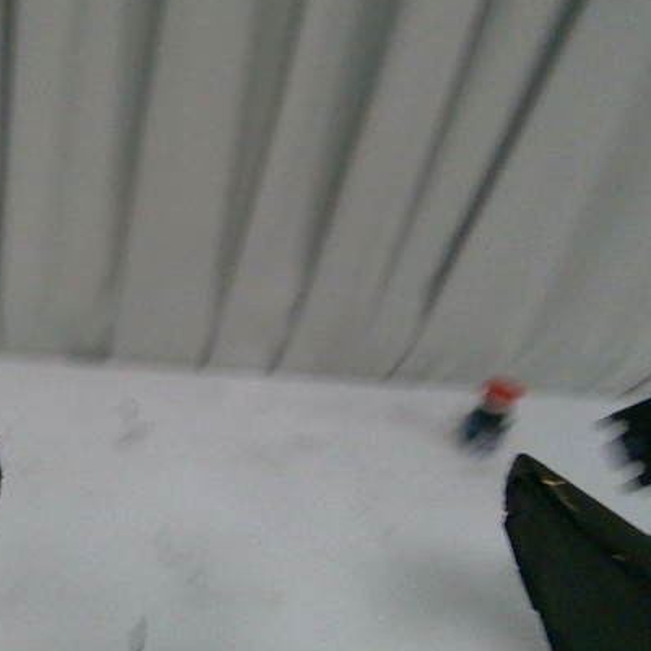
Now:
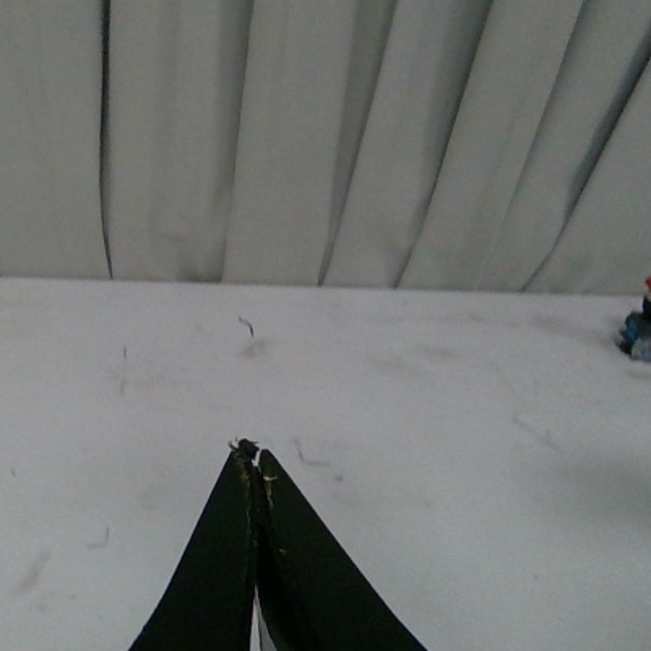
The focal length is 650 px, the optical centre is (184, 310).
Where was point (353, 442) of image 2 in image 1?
[215, 534]
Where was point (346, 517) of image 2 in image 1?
[200, 613]
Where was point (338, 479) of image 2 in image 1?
[197, 573]
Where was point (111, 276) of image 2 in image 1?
[0, 349]
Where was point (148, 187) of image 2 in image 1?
[40, 269]
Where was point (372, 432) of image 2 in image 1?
[234, 524]
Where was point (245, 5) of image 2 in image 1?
[140, 115]
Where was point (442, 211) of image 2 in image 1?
[315, 309]
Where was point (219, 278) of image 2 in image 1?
[107, 356]
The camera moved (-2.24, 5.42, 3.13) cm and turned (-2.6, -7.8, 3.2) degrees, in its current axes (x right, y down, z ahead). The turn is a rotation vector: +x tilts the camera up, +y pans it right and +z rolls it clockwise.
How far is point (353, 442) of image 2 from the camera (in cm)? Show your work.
Match in image 1: (215, 534)
Lens distortion: small
With the camera's turn undone = (215, 534) rotated by (2.6, 7.8, -3.2) degrees = (315, 500)
Disparity in y = 500 − 442 = 58 px
Pixels from centre = 500 − 310 = 190 px
Depth = (focal length × move down − pixels from centre × move ahead) / disparity = (650 × 5.42 − 190 × 3.13) / 58 = (3523 − 594.7) / 58 = 2928.3 / 58 = 50.5 cm
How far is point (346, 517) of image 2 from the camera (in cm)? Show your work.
Match in image 1: (200, 613)
Lens distortion: small
With the camera's turn undone = (200, 613) rotated by (2.6, 7.8, -3.2) degrees = (304, 578)
Disparity in y = 578 − 517 = 61 px
Pixels from centre = 578 − 310 = 268 px
Depth = (focal length × move down − pixels from centre × move ahead) / disparity = (650 × 5.42 − 268 × 3.13) / 61 = (3523 − 838.84) / 61 = 2684.16 / 61 = 44.0 cm
